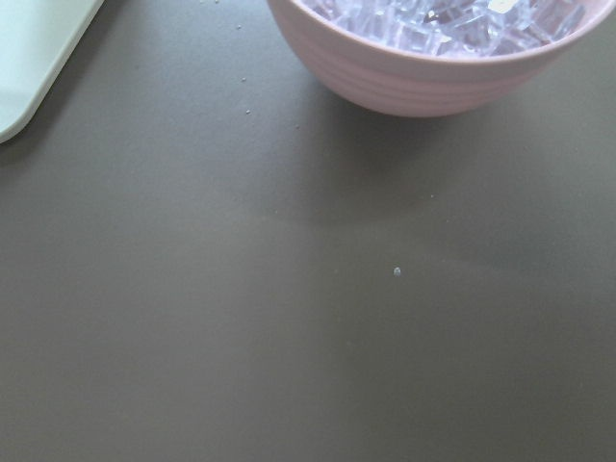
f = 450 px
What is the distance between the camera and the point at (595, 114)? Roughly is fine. 0.32 m
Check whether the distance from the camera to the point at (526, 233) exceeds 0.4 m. No
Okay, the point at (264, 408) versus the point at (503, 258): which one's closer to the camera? The point at (264, 408)
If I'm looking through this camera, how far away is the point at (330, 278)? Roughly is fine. 0.27 m
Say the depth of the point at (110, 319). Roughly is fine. 0.25 m
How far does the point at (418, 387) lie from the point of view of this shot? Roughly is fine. 0.26 m
